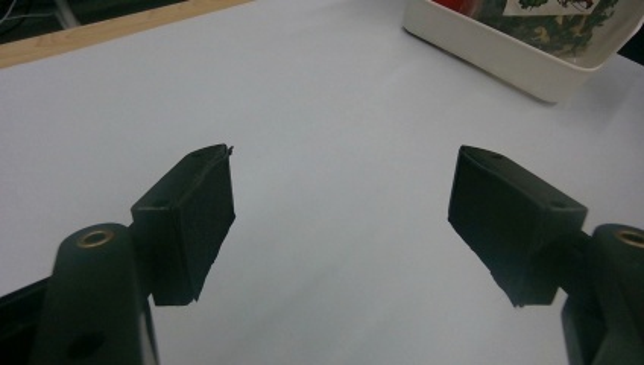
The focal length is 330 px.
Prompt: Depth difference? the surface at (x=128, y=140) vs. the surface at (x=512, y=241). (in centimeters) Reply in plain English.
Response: Roughly 18.3 cm farther from the camera.

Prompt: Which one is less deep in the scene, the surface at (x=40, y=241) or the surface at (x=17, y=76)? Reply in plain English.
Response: Closer: the surface at (x=40, y=241)

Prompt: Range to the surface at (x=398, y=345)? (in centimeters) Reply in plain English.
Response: The surface at (x=398, y=345) sits about 19.6 cm away.

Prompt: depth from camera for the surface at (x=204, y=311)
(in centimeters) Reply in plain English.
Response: 19.3 cm, roughly.

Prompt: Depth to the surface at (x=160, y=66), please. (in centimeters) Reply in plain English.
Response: Depth: 32.6 cm.

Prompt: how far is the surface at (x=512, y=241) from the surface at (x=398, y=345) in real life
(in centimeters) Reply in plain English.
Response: I get 14.1 cm.

